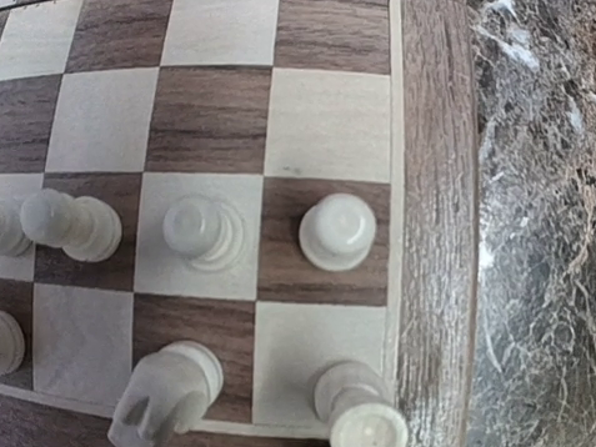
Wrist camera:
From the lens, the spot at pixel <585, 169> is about 5.1 inches away.
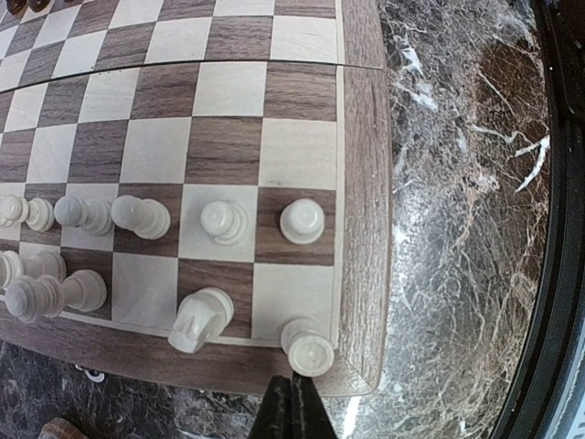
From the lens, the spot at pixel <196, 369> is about 4.5 inches away.
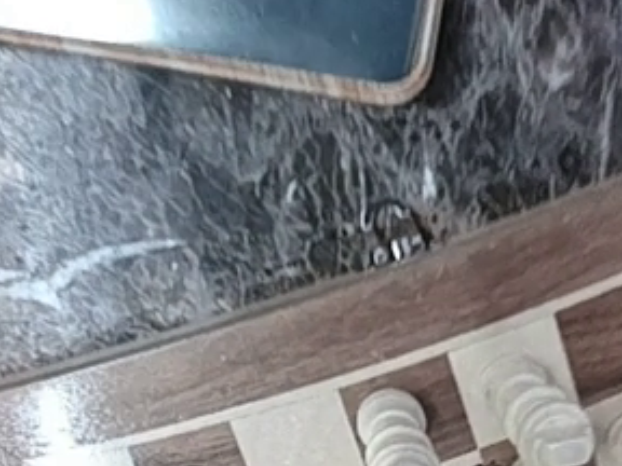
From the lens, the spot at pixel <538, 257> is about 7.6 inches away.
